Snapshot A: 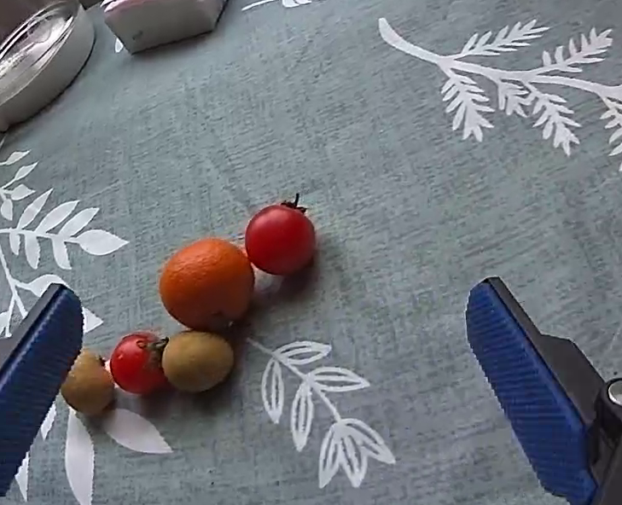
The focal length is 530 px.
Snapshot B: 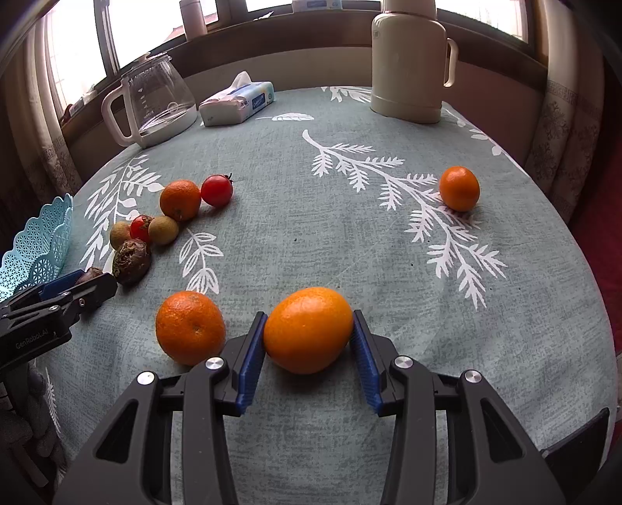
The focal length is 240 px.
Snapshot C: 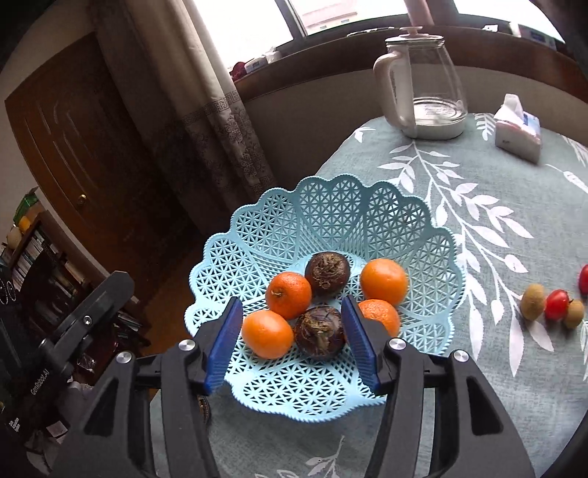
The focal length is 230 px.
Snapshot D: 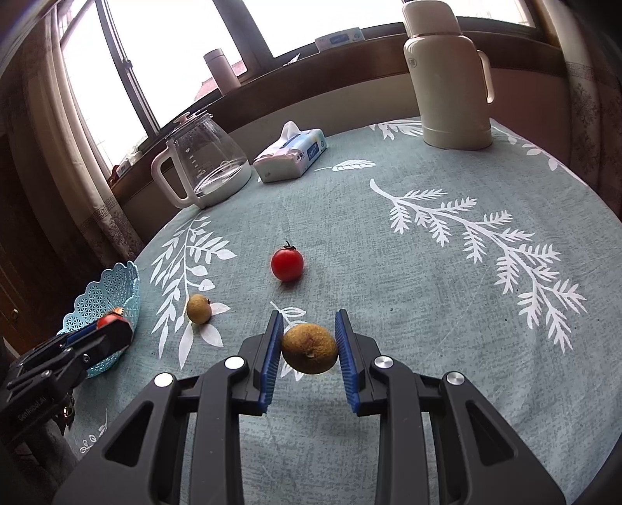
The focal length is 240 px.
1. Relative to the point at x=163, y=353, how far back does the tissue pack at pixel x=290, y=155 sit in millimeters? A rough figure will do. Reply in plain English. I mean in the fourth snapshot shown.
Just about 165 millimetres.
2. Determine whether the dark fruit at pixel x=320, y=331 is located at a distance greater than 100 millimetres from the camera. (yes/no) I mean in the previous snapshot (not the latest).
yes
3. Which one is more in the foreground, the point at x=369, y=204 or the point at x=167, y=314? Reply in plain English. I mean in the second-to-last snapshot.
the point at x=369, y=204
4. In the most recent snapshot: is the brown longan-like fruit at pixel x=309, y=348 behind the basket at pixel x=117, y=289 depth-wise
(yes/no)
no
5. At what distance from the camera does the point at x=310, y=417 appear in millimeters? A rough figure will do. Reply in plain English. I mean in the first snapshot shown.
I'd say 189 millimetres.
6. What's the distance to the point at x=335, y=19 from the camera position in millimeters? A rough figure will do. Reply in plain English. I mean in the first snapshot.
It's roughly 298 millimetres from the lens.
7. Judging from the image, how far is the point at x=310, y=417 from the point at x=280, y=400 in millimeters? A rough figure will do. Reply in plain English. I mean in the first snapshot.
Close to 14 millimetres.
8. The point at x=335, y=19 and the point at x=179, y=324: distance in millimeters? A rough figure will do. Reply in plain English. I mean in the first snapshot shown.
Just about 203 millimetres.
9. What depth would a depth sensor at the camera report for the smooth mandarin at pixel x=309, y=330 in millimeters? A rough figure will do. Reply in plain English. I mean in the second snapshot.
The depth is 95 millimetres.
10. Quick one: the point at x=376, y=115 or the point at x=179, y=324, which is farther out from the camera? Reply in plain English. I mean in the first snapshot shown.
The point at x=376, y=115 is farther.
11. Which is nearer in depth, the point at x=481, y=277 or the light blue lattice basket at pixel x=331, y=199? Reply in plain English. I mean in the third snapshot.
The point at x=481, y=277 is closer to the camera.
